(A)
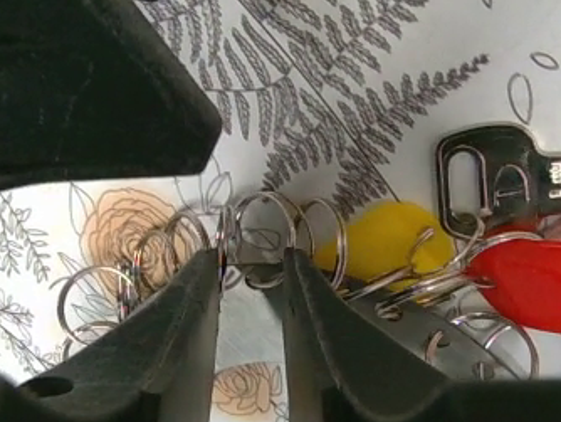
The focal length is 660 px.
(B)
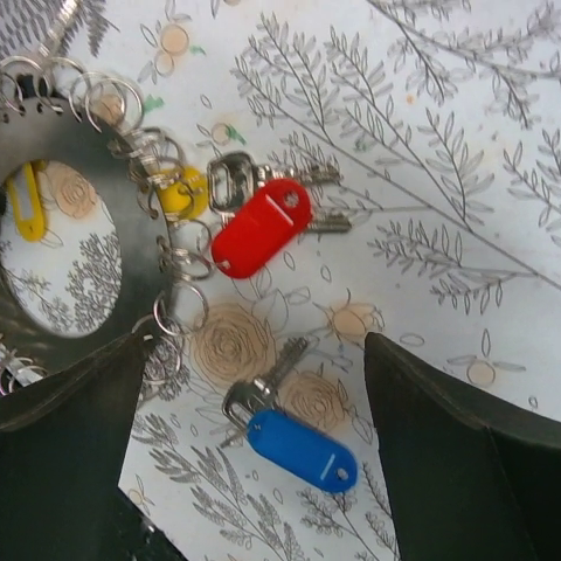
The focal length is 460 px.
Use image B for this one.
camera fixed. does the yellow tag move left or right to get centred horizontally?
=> right
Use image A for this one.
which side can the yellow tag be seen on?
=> right
